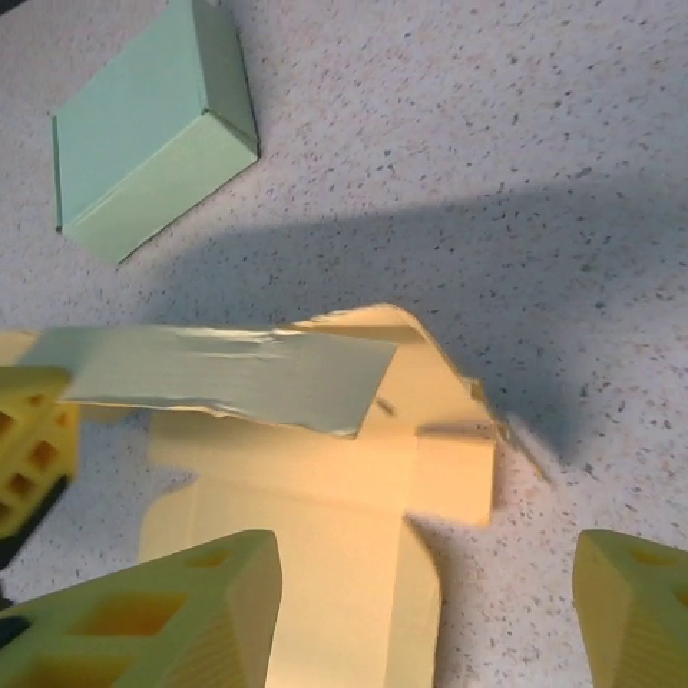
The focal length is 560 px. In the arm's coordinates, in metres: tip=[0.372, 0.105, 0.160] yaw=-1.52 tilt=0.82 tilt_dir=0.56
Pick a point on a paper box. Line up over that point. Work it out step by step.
Paper box: pixel (330, 502)
Spot straight below the gripper: (600, 512)
Offset right in the image ~ -0.132 m
Offset up in the image ~ 0.003 m
Image right, in the arm's axes = (cos(yaw), sin(yaw)) = (cos(-1.52), sin(-1.52)) = (0.051, -0.999)
Image up, in the arm's axes = (-sin(yaw), cos(yaw)) = (0.999, 0.051)
Move = offset right * image right + offset up * image up = -0.132 * (0.051, -0.999) + 0.003 * (0.999, 0.051) = (-0.004, 0.132) m
Target = tip + move = (0.372, 0.105) + (-0.004, 0.132) = (0.368, 0.237) m
Length of the move = sqrt((-0.004)**2 + 0.132**2) = 0.132 m
Lined up already (within 0.02 m)? 0.132 >= 0.02, so no
